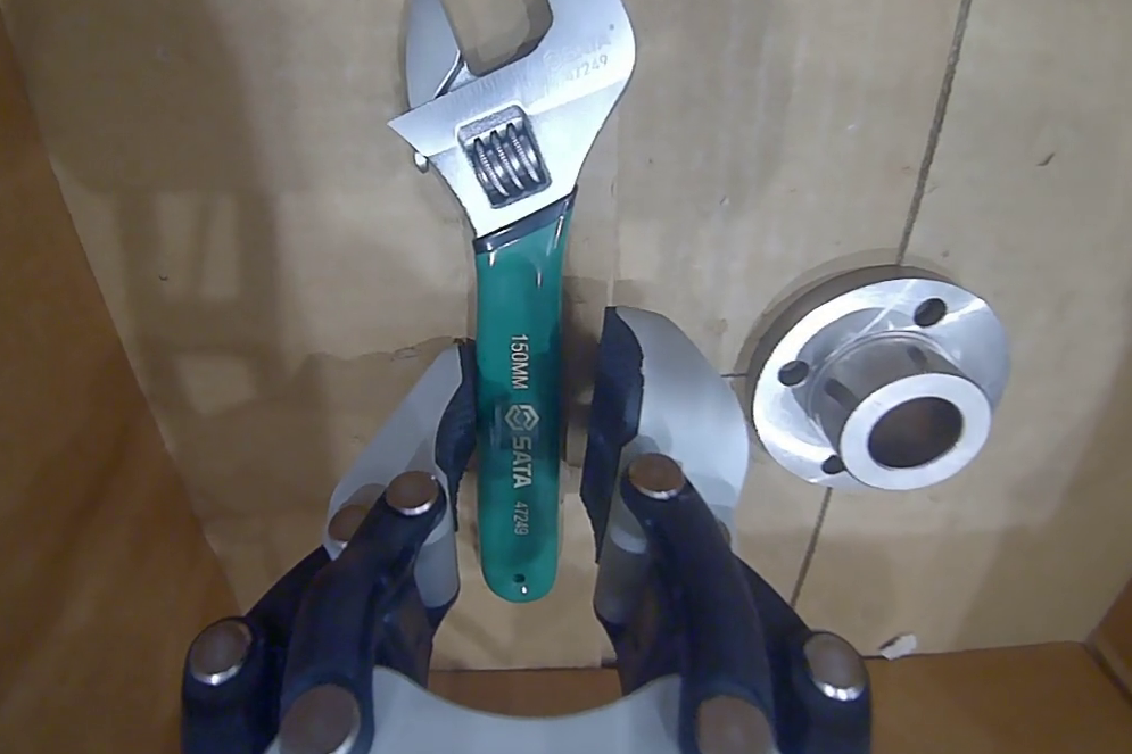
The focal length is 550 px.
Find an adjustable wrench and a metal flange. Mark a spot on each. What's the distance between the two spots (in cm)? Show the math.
Adjustable wrench: at (518, 154), depth ≈ 9.8 cm
Metal flange: at (881, 394), depth ≈ 10.2 cm
Difference across the image ≈ 8.2 cm
Depth difference = 10.2 - 9.8 = 0.4 cm
Straight-line distance = sqrt(difference across the image^2 + depth difference^2) = sqrt(8.2^2 + 0.4^2) = 8.2 cm
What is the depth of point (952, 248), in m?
0.108
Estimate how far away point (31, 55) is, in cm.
9.3
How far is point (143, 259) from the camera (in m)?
0.111
